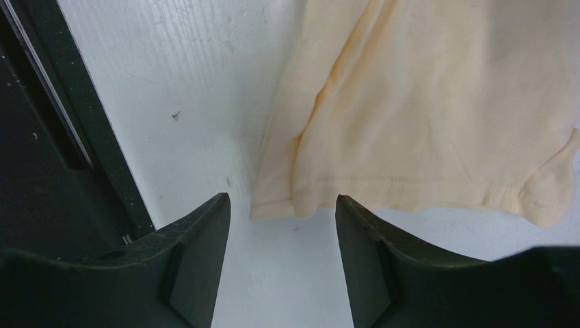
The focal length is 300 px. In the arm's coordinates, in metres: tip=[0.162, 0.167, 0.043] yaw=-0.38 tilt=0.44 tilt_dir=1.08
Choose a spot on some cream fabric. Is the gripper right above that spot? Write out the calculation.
Cream fabric: at (425, 112)
Where the gripper would land: (279, 167)
Gap right in the image ≈ 0.087 m
Gap up in the image ≈ 0.034 m
Image right, in the arm's axes = (cos(yaw), sin(yaw)) = (cos(-0.38), sin(-0.38)) = (0.929, -0.371)
Image up, in the arm's axes = (-sin(yaw), cos(yaw)) = (0.371, 0.929)
Move = gap right × image right + gap up × image up = 0.087 × (0.929, -0.371) + 0.034 × (0.371, 0.929) = (0.093, -0.001) m
Target = tip + move = (0.162, 0.167) + (0.093, -0.001) = (0.255, 0.166) m
Length of the move = √(0.093² + (-0.001)²) = 0.093 m
Lined up (within 0.02 m)? 0.093 ≥ 0.02, so no
